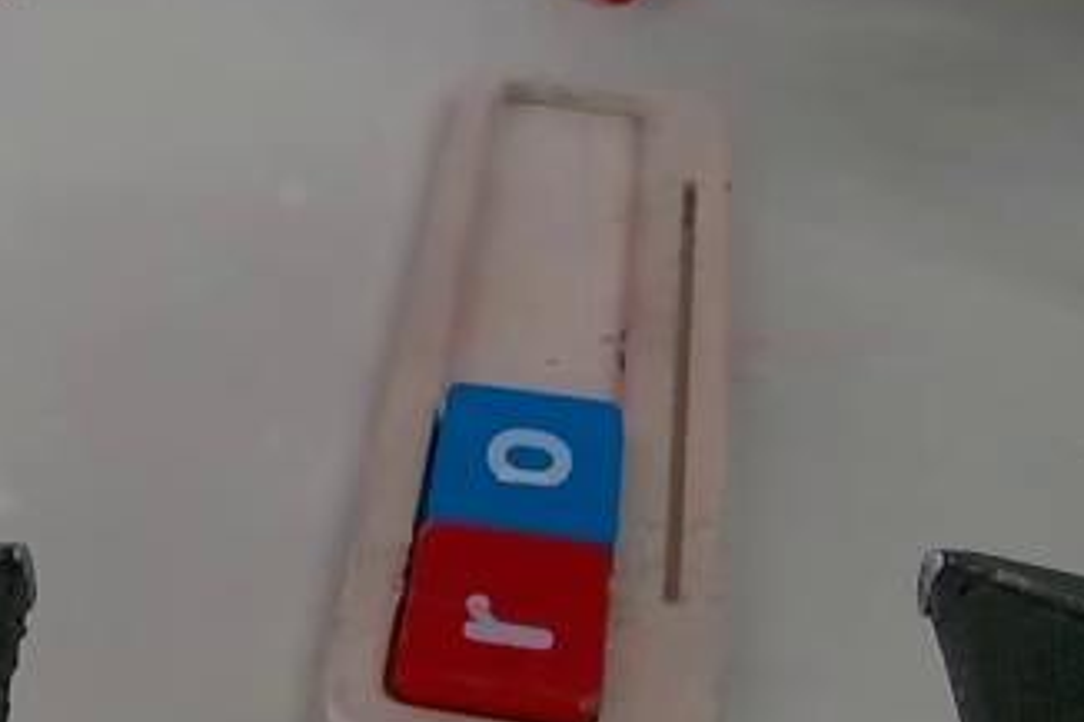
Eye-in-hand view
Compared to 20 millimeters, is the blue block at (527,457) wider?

yes

